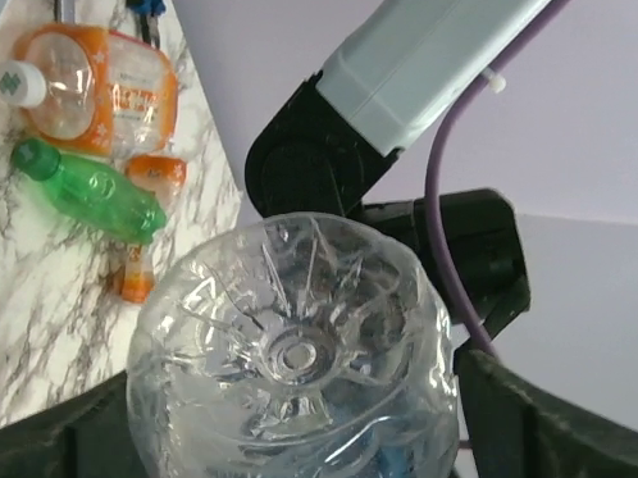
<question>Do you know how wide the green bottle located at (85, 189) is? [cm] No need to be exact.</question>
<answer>6 cm</answer>
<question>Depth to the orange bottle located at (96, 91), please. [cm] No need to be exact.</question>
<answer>40 cm</answer>
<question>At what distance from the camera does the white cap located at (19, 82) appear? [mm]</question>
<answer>347 mm</answer>
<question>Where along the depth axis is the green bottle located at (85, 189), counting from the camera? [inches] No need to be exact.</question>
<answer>17 in</answer>
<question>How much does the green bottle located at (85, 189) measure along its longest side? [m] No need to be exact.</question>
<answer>0.16 m</answer>
